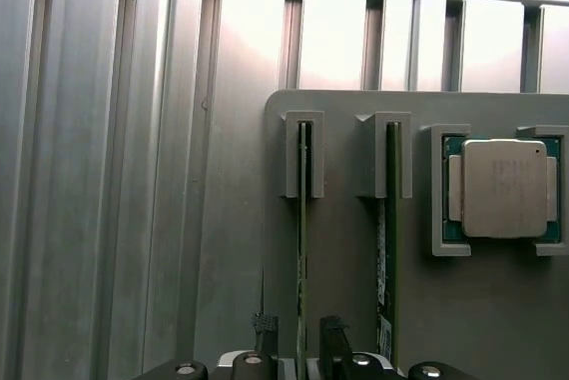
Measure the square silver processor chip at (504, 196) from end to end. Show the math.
Physical size ~ 4.3 cm
Opposite edges: (504, 140), (504, 238)
Size in the image = 238 - 140 = 98 px
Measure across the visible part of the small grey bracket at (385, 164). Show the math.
Physical size ~ 3.4 cm
Opposite edges: (384, 112), (387, 195)
Size in the image = sqrt((387 - 384)**2 + (195 - 112)**2) = 83 px
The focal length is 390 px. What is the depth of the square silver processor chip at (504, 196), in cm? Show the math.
Depth = focal length * physical size / size in the image = 390 * 4.3 / 98 = 17.1 cm
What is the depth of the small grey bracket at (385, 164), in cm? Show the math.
Depth = focal length * physical size / size in the image = 390 * 3.4 / 83 = 16.0 cm
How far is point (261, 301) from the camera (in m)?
0.185
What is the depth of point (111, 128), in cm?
18.6
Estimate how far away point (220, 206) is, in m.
0.185
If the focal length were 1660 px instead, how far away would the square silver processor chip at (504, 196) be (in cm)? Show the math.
Depth = focal length * physical size / size in the image = 1660 * 4.3 / 98 = 72.8 cm
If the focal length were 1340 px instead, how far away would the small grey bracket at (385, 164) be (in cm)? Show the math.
Depth = focal length * physical size / size in the image = 1340 * 3.4 / 83 = 54.9 cm
